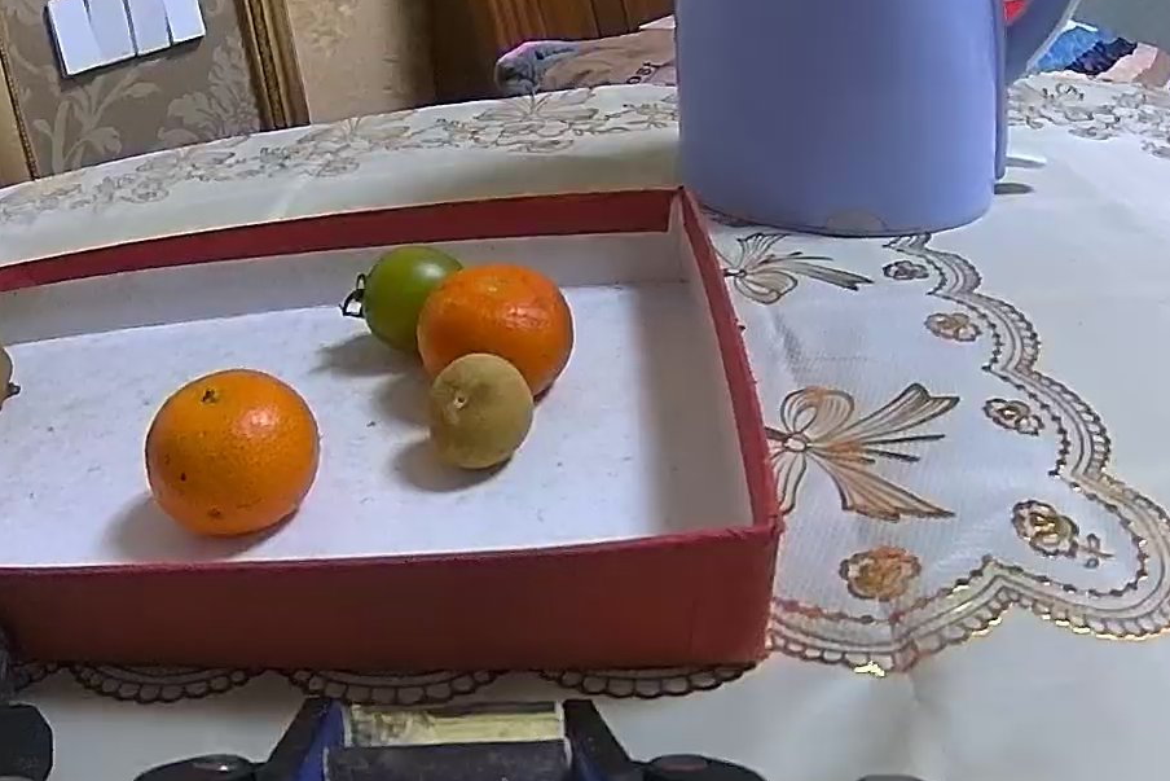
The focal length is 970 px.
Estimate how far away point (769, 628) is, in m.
0.187
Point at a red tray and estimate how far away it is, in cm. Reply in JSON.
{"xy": [665, 409], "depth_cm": 25.6}
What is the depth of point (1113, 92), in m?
0.541
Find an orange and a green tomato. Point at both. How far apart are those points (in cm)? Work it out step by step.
Orange: pixel (233, 439), depth: about 22.0 cm
Green tomato: pixel (407, 275), depth: about 28.9 cm
Difference in the image plane: about 6.5 cm
Depth difference = 28.9 - 22.0 = 6.9 cm
Distance = sqrt(difference in the image plane^2 + depth difference^2) = sqrt(6.5^2 + 6.9^2) = 9.5 cm
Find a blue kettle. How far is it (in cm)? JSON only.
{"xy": [852, 53], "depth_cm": 32.3}
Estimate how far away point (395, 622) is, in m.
0.181
